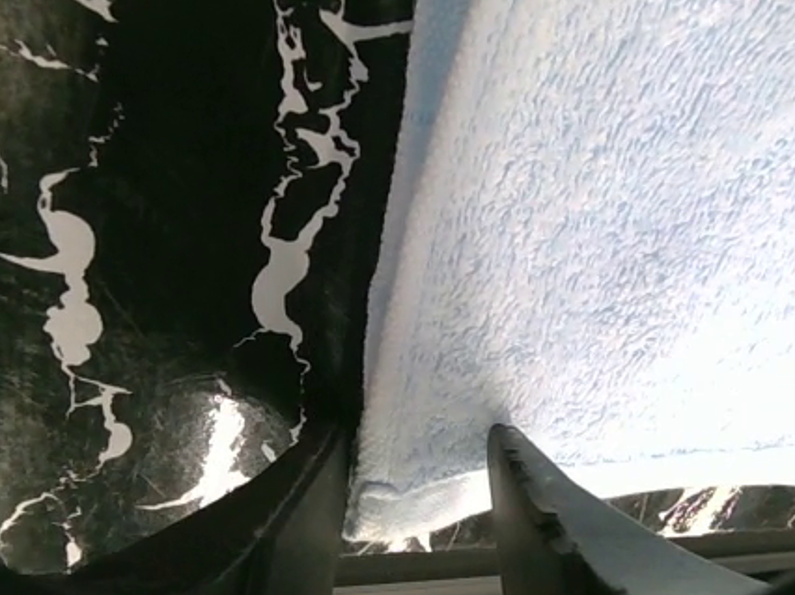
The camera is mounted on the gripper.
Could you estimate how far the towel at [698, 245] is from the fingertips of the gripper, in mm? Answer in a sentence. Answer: Measured from the fingertips, the towel at [698, 245] is 69 mm away.
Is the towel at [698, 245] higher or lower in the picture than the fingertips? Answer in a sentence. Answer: In the picture, the towel at [698, 245] appears higher than the fingertips.
